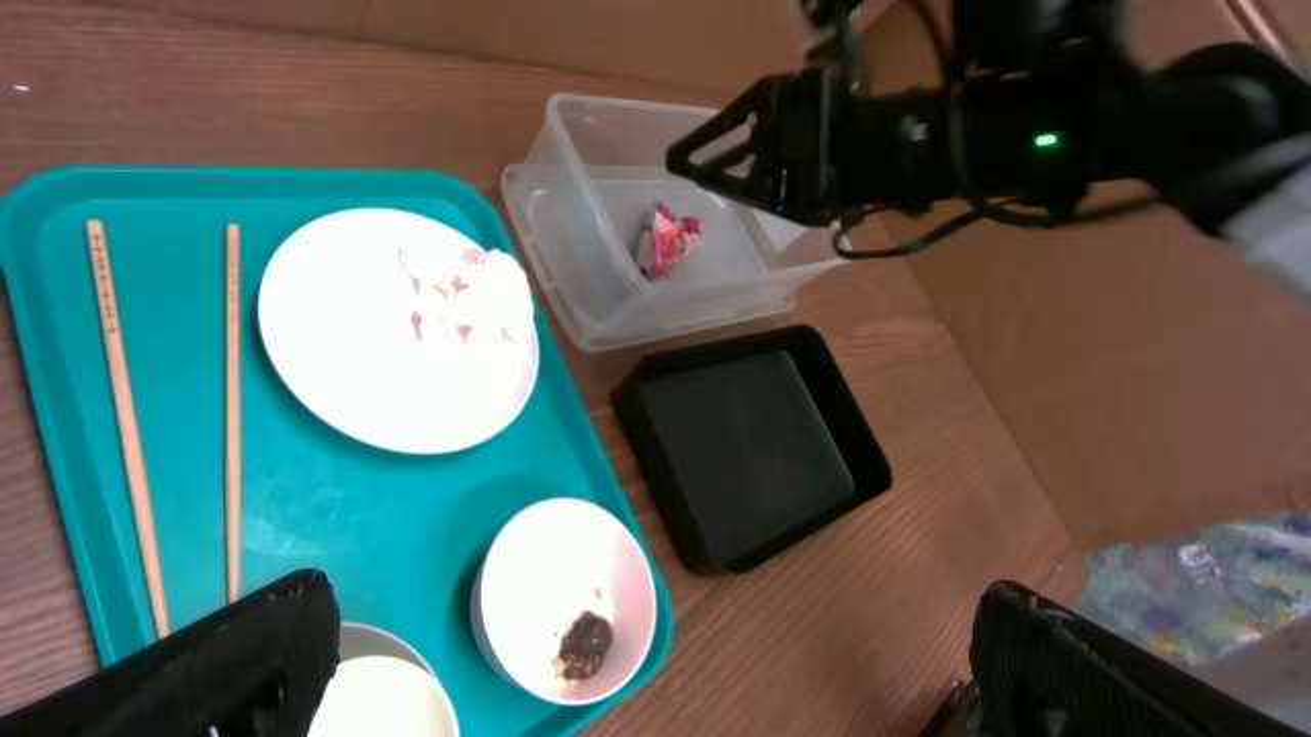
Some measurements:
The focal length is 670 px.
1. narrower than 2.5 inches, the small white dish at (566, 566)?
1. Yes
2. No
2
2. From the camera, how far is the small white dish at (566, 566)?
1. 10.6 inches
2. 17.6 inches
2
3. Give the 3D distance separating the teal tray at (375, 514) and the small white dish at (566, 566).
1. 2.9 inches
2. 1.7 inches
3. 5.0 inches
3
